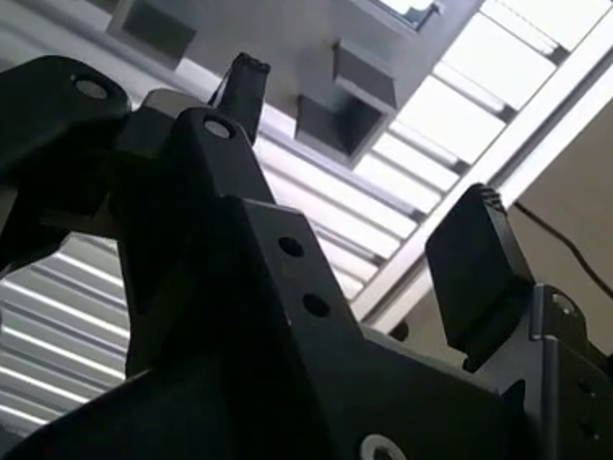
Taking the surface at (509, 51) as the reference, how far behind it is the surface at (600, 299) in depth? 1165 millimetres
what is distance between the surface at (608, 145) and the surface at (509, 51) 1065 millimetres
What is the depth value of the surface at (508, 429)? 86 millimetres
